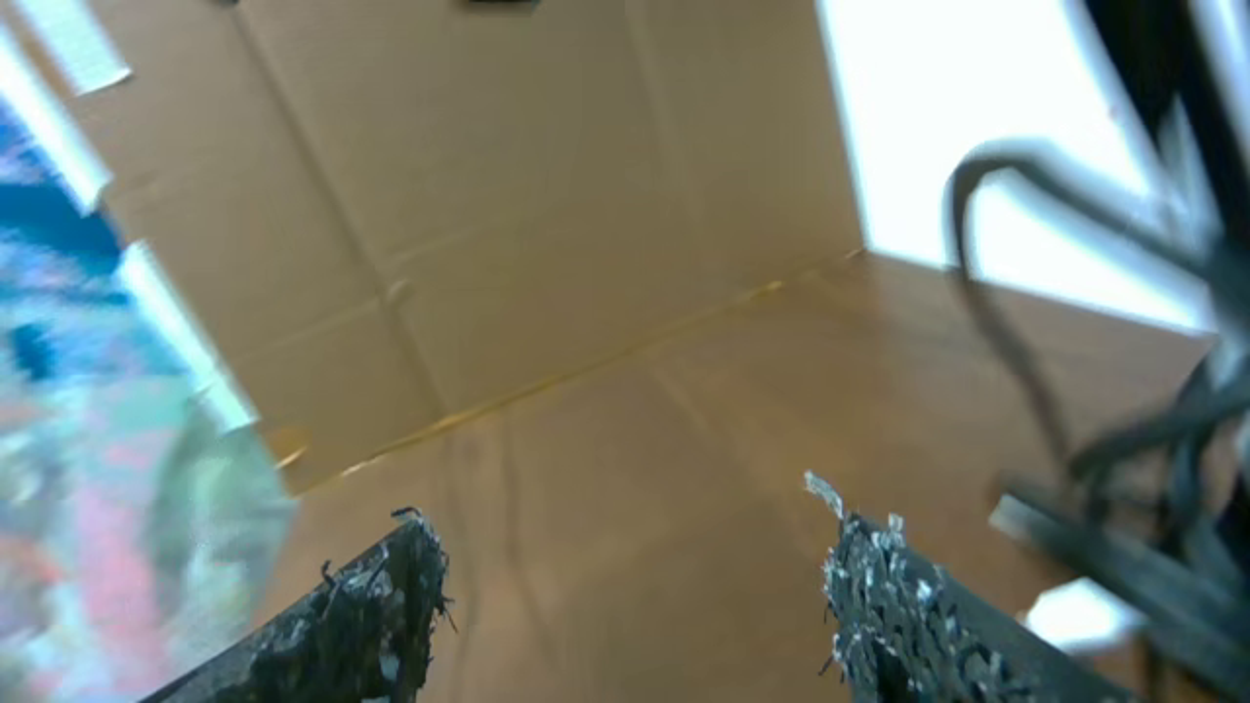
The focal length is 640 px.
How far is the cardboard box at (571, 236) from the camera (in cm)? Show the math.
True size ≈ 86.6 cm
Edges: (129, 236), (858, 236)
Size in pixels = 858 − 129 = 729 px
Depth = focal length × true size / size in pixels = 640 × 86.6 / 729 = 76.0 cm
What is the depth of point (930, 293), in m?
0.68
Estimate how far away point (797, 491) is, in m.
0.48
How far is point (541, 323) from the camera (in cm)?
80.0
